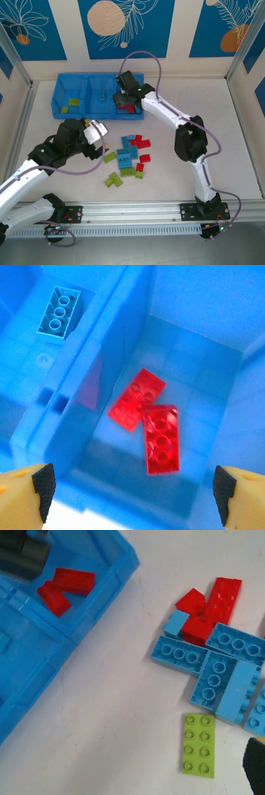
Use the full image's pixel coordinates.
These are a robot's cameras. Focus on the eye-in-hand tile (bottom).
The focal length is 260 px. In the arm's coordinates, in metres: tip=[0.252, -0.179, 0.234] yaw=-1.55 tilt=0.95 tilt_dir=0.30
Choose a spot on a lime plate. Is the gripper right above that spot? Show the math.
Lime plate: pixel (199, 745)
Going straight down, the gripper lands at: (189, 768)
Error right in the picture ≈ 0.012 m
Error up in the picture ≈ 0.023 m
Picture right, in the arm's axes = (cos(yaw), sin(yaw)) = (cos(-1.55), sin(-1.55)) = (0.021, -1.000)
Picture up, in the arm's axes = (-sin(yaw), cos(yaw)) = (1.000, 0.021)
Move = error right · picture right + error up · picture up = 0.012 · (0.021, -1.000) + 0.023 · (1.000, 0.021) = (0.023, -0.012) m
Target = tip + move = (0.252, -0.179) + (0.023, -0.012) = (0.275, -0.191) m
Length of the move = √(0.023² + (-0.012)²) = 0.026 m
Lined up (within 0.02 m)? 0.026 ≥ 0.02, so no
